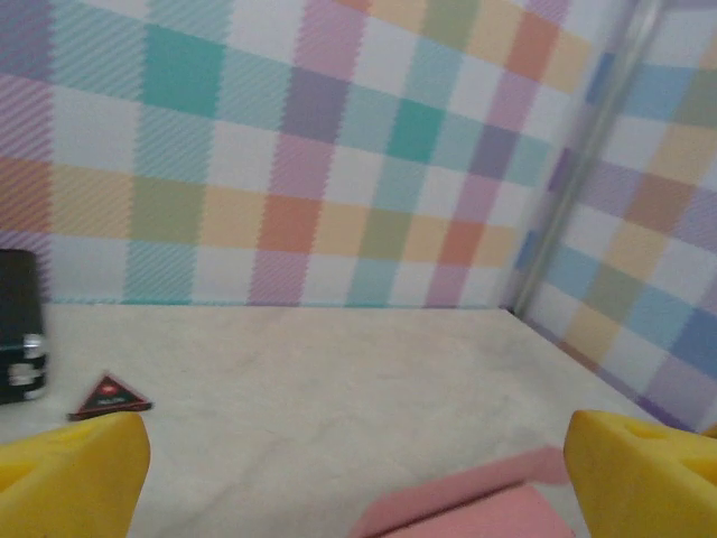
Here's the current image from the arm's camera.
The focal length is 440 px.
- the triangle at (110, 397) lateral position vs fingertips: left: 23 cm
